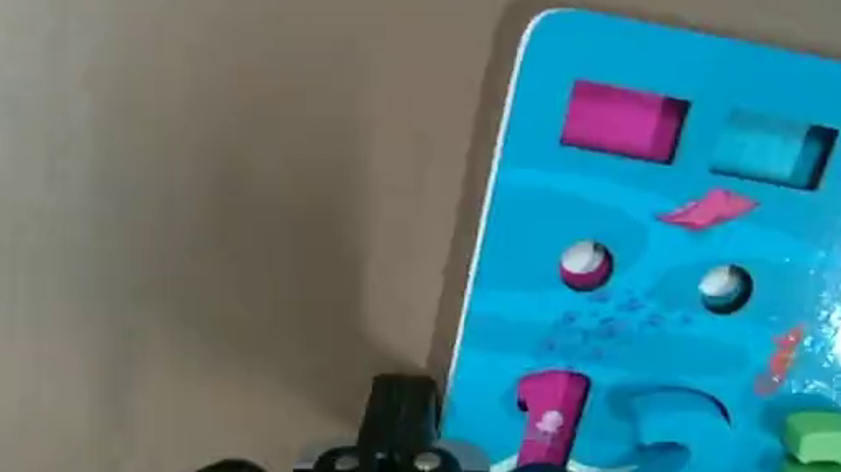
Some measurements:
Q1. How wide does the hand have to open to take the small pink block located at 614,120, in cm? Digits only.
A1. 1.3

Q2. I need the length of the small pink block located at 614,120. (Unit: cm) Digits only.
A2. 2.4

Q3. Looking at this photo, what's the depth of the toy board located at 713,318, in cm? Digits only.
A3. 14.8

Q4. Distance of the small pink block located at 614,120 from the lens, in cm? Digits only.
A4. 13.7

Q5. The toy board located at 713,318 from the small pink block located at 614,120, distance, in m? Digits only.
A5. 0.053

